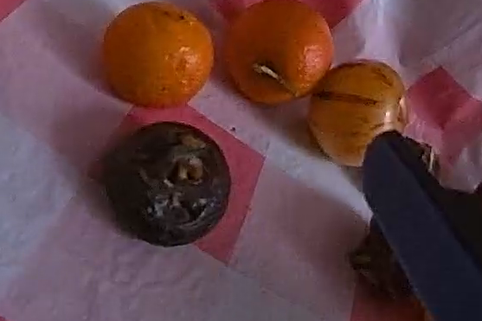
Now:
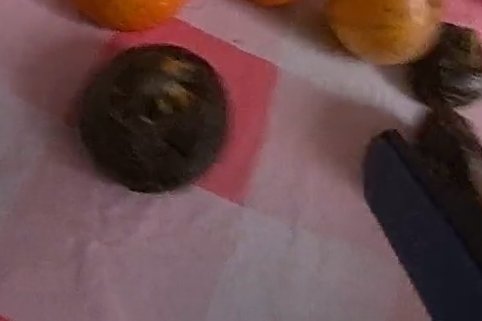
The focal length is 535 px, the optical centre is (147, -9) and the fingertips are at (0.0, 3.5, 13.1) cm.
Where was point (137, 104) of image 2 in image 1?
[162, 168]
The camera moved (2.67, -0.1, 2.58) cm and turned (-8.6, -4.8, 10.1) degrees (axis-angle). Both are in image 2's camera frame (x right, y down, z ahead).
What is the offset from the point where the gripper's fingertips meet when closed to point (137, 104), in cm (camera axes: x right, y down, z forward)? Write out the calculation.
Same point in image 1: (162, 168)
Lens distortion: small
Without the rotation = (162, 168) rotated by (8.6, 4.8, -10.1) degrees = (229, 75)
Shift in x = 229 - 137 = 92 px
Pixels from centre = 229 - 147 = 82 px
Depth = (focal length * move right - pixels from centre * move ahead) / shift = (535 * 2.67 - 82 * 2.58) / 92 = (1428.45 - 211.56) / 92 = 1216.89 / 92 = 13.2 cm
Right of the camera = (x - centre x) * depth / focal length = (137 - 147) * 13.2 / 535 = -0.2 cm
Down from the camera = (y - centre y) * depth / focal length = (104 - (-9)) * 13.2 / 535 = 2.8 cm
From the fingertips = (right, down, depth) - fingertips = (-0.2, 2.8, 13.2) - (0.0, 3.5, 13.1) = (-0.2, -0.7, 0.1) cm
If I closed now, would that point be between the fingertips? yes
